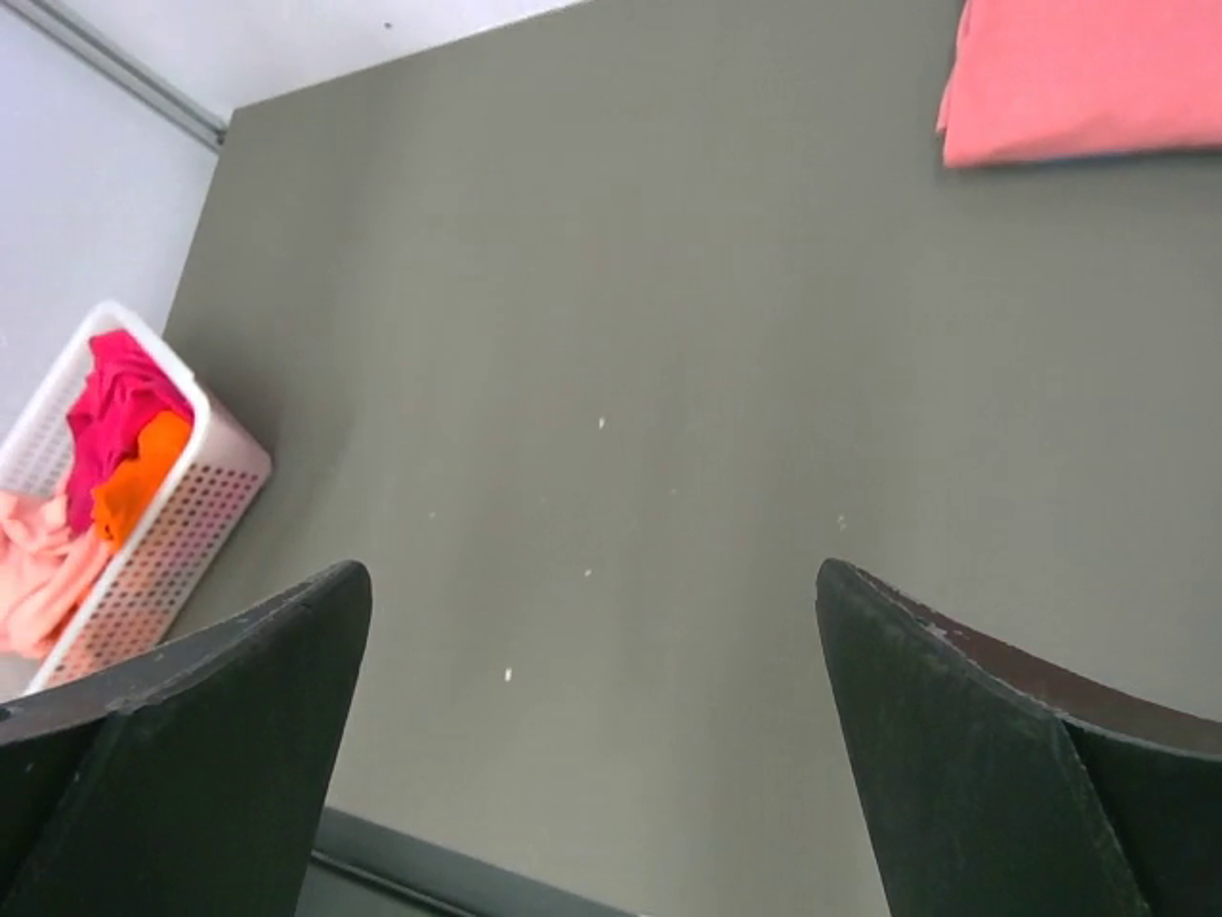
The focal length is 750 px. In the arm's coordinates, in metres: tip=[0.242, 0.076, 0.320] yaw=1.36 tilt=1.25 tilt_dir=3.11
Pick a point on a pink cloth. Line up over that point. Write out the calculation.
Pink cloth: pixel (1054, 77)
Spot straight below the gripper: (853, 669)
Offset right in the picture ≈ 0.149 m
Offset up in the picture ≈ 0.316 m
Picture right, in the arm's axes = (cos(yaw), sin(yaw)) = (cos(1.36), sin(1.36)) = (0.209, 0.978)
Picture up, in the arm's axes = (-sin(yaw), cos(yaw)) = (-0.978, 0.209)
Move = offset right · picture right + offset up · picture up = 0.149 · (0.209, 0.978) + 0.316 · (-0.978, 0.209) = (-0.278, 0.212) m
New position = tip + move = (0.242, 0.076) + (-0.278, 0.212) = (-0.036, 0.288) m
Length of the move = √((-0.278)² + 0.212²) = 0.350 m
Lined up to begin with (within 0.02 m)? 0.350 ≥ 0.02, so no
